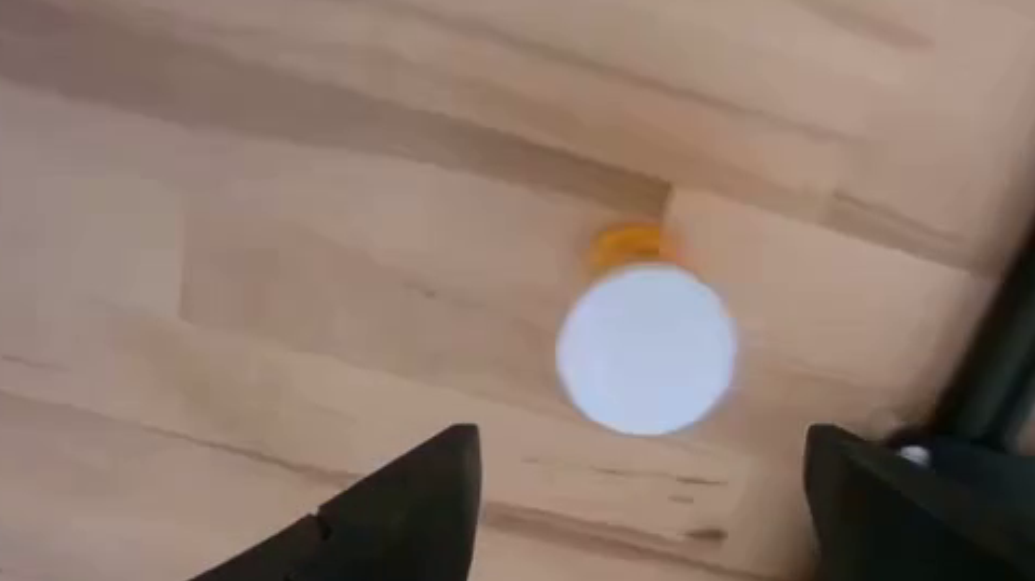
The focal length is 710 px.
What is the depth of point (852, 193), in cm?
23.0
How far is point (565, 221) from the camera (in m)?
0.23
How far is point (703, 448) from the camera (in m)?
0.26
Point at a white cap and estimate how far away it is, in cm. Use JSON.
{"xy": [644, 344], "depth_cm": 17.8}
